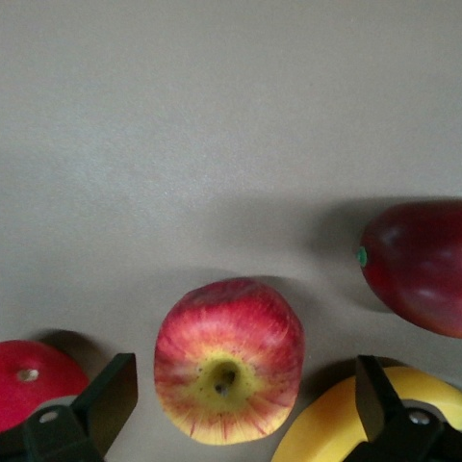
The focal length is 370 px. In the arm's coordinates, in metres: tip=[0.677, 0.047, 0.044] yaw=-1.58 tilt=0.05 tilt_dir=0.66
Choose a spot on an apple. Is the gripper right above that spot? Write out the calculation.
Apple: at (229, 359)
Where the gripper would land: (246, 376)
Error right in the image ≈ -0.005 m
Error up in the image ≈ 0.013 m
Image right, in the arm's axes = (cos(yaw), sin(yaw)) = (cos(-1.58), sin(-1.58)) = (-0.009, -1.000)
Image up, in the arm's axes = (-sin(yaw), cos(yaw)) = (1.000, -0.009)
Move = error right × image right + error up × image up = -0.005 × (-0.009, -1.000) + 0.013 × (1.000, -0.009) = (0.013, 0.005) m
Goal = tip + move = (0.677, 0.047) + (0.013, 0.005) = (0.690, 0.052) m
Length of the move = √(0.013² + 0.005²) = 0.014 m
Lined up (within 0.02 m)? 0.014 < 0.02, so yes
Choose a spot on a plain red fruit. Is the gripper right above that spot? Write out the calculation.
Plain red fruit: at (15, 380)
Where the gripper would land: (246, 376)
Error right in the image ≈ -0.105 m
Error up in the image ≈ -0.002 m
Image right, in the arm's axes = (cos(yaw), sin(yaw)) = (cos(-1.58), sin(-1.58)) = (-0.009, -1.000)
Image up, in the arm's axes = (-sin(yaw), cos(yaw)) = (1.000, -0.009)
Move = error right × image right + error up × image up = -0.105 × (-0.009, -1.000) + (-0.002) × (1.000, -0.009) = (-0.001, 0.105) m
Goal = tip + move = (0.677, 0.047) + (-0.001, 0.105) = (0.676, 0.152) m
Length of the move = √((-0.001)² + 0.105²) = 0.105 m
Lined up (within 0.02 m)? 0.105 ≥ 0.02, so no
